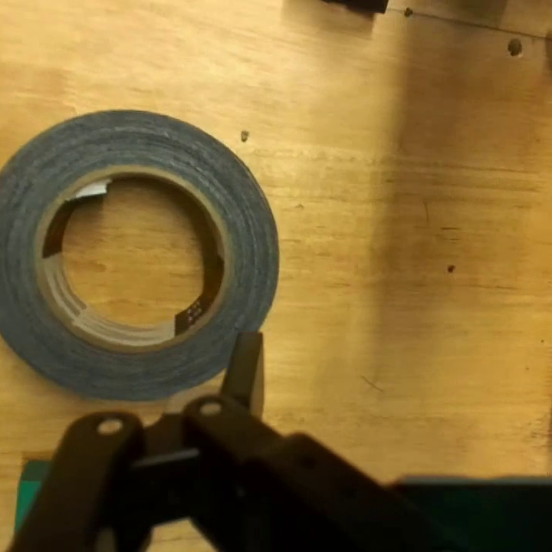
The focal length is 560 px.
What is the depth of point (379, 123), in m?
0.315
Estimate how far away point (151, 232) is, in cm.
29.2
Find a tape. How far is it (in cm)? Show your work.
Location: (110, 359)
Endpoints: (126, 110), (126, 399)
Size in pixels = 399 - 110 = 289 px
Actual size: about 12.7 cm
Depth = focal length * actual size / size in pixels = 560 * 12.7 / 289 = 24.6 cm
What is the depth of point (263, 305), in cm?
26.3
